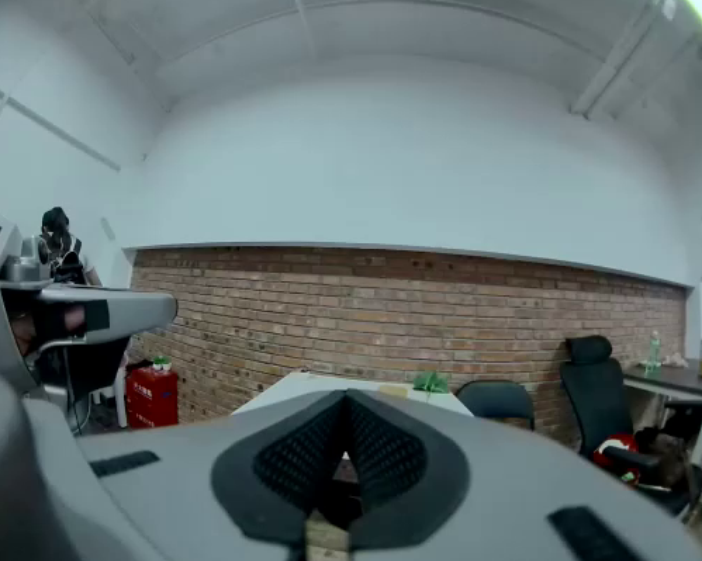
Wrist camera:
### How far from the camera would you say point (365, 249) is? Answer in centimeters.
Roughly 112.1 cm

### Depth ordering question: point (190, 297) in front of point (401, 160) relative to the camera? Return a boolean.
False

### From where this photo was taken, how far away is point (324, 315)? Answer in centimeters.
Roughly 109.1 cm

### how far is point (218, 281) from point (324, 315) in real life
Answer in centimeters.
Roughly 72.8 cm

### From point (401, 160), how far is point (190, 297)? Answer in centimeters.
Roughly 155.6 cm

